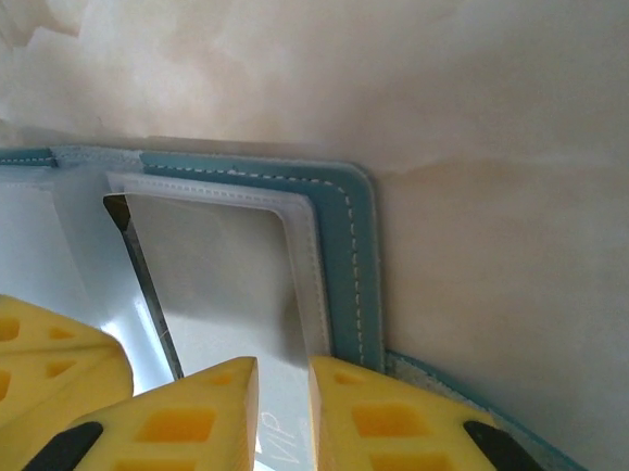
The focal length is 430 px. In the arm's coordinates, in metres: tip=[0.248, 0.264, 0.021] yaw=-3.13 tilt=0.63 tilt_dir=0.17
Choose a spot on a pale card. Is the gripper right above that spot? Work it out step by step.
Pale card: at (279, 430)
Going straight down, the gripper lands at: (295, 364)
Error right in the image ≈ -0.004 m
Error up in the image ≈ -0.029 m
Image right, in the arm's axes = (cos(yaw), sin(yaw)) = (cos(-3.13), sin(-3.13)) = (-1.000, -0.012)
Image up, in the arm's axes = (-sin(yaw), cos(yaw)) = (0.012, -1.000)
Move = error right × image right + error up × image up = -0.004 × (-1.000, -0.012) + (-0.029) × (0.012, -1.000) = (0.004, 0.029) m
Goal = tip + move = (0.248, 0.264) + (0.004, 0.029) = (0.252, 0.293) m
Distance to move = √(0.004² + 0.029²) = 0.029 m
Lined up (within 0.02 m)? 0.029 ≥ 0.02, so no
